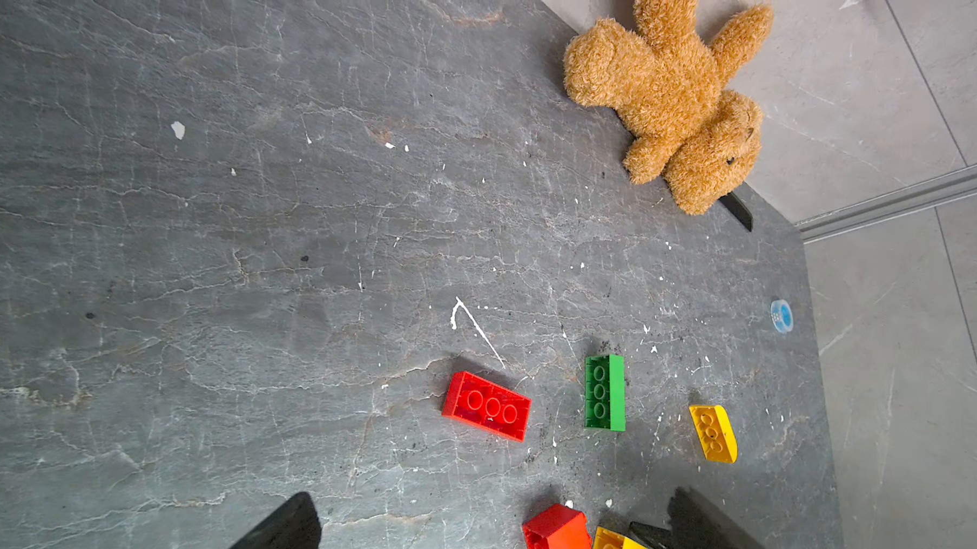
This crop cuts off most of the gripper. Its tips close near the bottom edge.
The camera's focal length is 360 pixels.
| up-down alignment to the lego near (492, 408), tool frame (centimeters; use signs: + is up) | -10 |
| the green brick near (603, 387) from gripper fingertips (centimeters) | 26 |
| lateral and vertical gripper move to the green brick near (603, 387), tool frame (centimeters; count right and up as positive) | (10, -12) |
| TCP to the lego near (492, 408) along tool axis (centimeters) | 15 |
